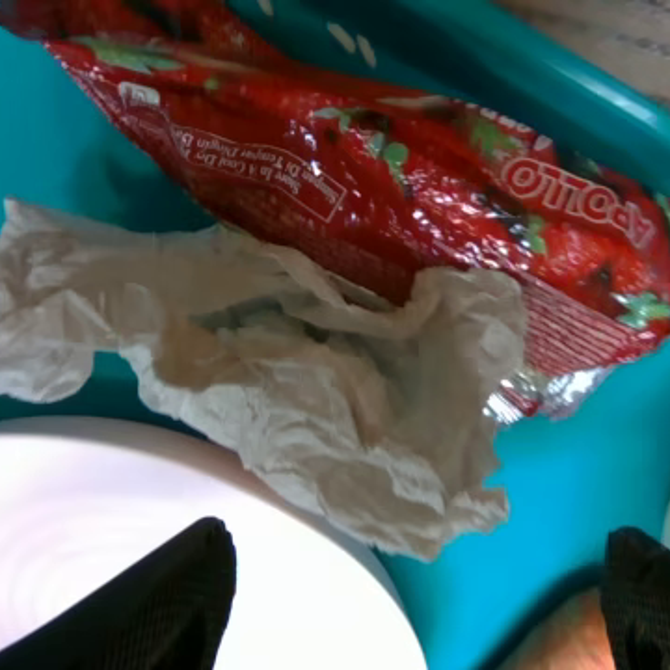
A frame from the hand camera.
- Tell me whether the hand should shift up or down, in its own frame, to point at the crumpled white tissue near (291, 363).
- In the end effector's frame, the vertical direction toward the crumpled white tissue near (291, 363) is up.
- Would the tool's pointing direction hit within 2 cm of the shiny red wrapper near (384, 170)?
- Nope.
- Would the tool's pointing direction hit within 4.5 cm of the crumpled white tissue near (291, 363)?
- Yep.
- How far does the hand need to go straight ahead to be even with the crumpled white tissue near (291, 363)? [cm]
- The forward offset of the crumpled white tissue near (291, 363) from the gripper's fingertips along the gripper's axis is 2.2 cm.
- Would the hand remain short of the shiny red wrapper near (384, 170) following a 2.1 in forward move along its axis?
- Nope.
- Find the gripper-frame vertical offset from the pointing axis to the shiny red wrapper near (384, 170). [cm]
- The TCP, moving up or down in the gripper's frame to center on the shiny red wrapper near (384, 170), needs to go 5.3 cm up.
